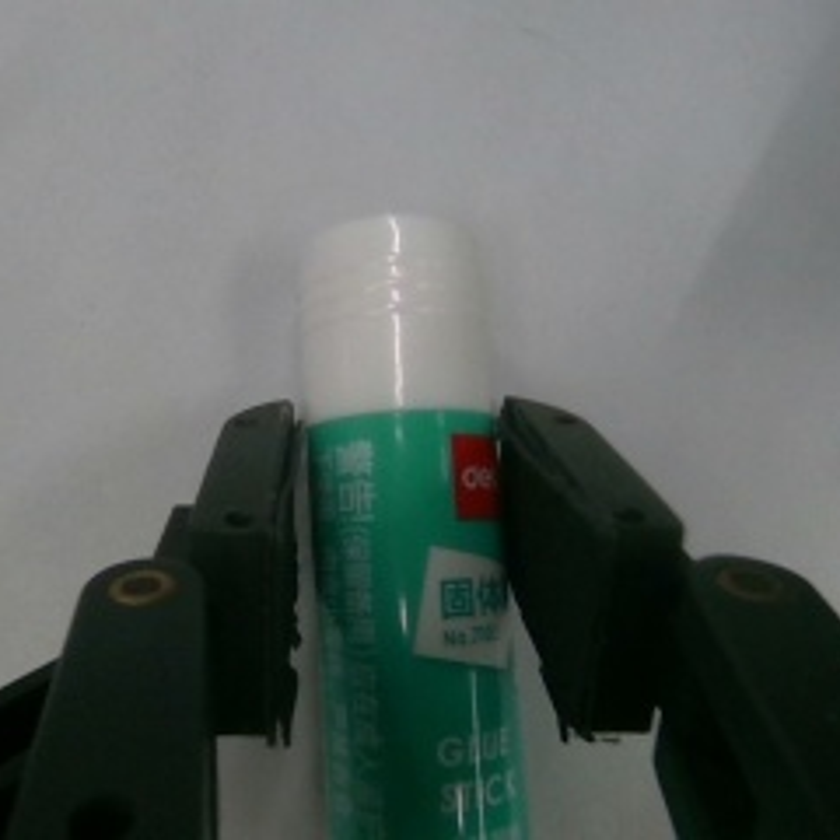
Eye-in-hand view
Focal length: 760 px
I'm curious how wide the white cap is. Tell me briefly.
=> The white cap is roughly 0.021 meters across.
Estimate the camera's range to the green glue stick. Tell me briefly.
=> Measured from the camera, the green glue stick is 0.075 meters away.
